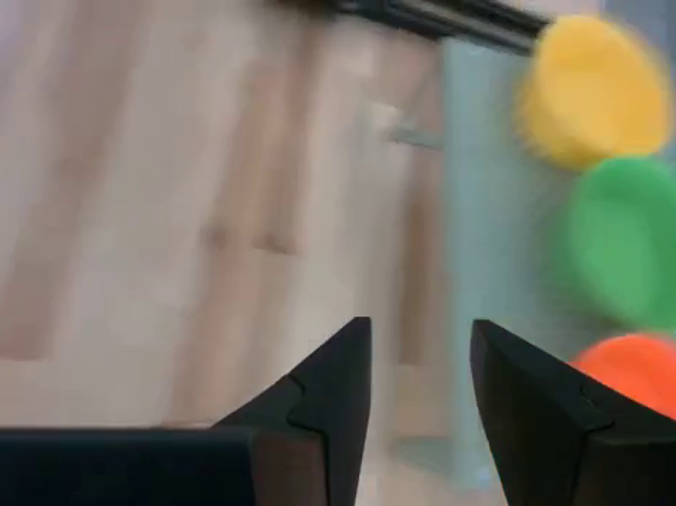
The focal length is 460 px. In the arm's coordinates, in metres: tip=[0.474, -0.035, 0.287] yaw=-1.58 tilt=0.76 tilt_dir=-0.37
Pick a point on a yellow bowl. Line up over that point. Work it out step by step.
Yellow bowl: at (594, 93)
Where the gripper would land: (279, 394)
Error right in the picture ≈ 0.178 m
Error up in the picture ≈ 0.196 m
Picture right, in the arm's axes = (cos(yaw), sin(yaw)) = (cos(-1.58), sin(-1.58)) = (-0.009, -1.000)
Picture up, in the arm's axes = (-sin(yaw), cos(yaw)) = (1.000, -0.009)
Move = error right * picture right + error up * picture up = 0.178 * (-0.009, -1.000) + 0.196 * (1.000, -0.009) = (0.194, -0.180) m
New position = tip + move = (0.474, -0.035) + (0.194, -0.180) = (0.668, -0.215) m
Length of the move = sqrt(0.194^2 + (-0.180)^2) = 0.265 m
Lined up to begin with (within 0.02 m)? 0.265 >= 0.02, so no
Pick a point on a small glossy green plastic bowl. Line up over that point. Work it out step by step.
Small glossy green plastic bowl: at (641, 256)
Where the gripper would land: (279, 394)
Error right in the picture ≈ 0.228 m
Error up in the picture ≈ 0.091 m
Picture right, in the arm's axes = (cos(yaw), sin(yaw)) = (cos(-1.58), sin(-1.58)) = (-0.009, -1.000)
Picture up, in the arm's axes = (-sin(yaw), cos(yaw)) = (1.000, -0.009)
Move = error right * picture right + error up * picture up = 0.228 * (-0.009, -1.000) + 0.091 * (1.000, -0.009) = (0.089, -0.229) m
New position = tip + move = (0.474, -0.035) + (0.089, -0.229) = (0.563, -0.264) m
Length of the move = sqrt(0.089^2 + (-0.229)^2) = 0.246 m
Lined up to begin with (within 0.02 m)? 0.246 >= 0.02, so no
